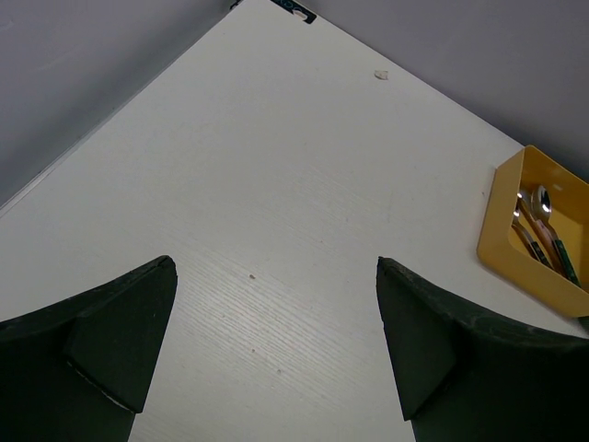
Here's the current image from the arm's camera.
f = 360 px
please estimate depth for the spot at pixel (100, 186)
Give it in centimetres. Number only. 40.6
Calculate the distance from the spot at pixel (186, 274) to the spot at pixel (100, 186). Give it in centimetres. Number only. 14.2
How far back is the spot at pixel (386, 53) relative to the spot at pixel (163, 122), as seen by the camera? Give it in centimetres. Number only. 18.2
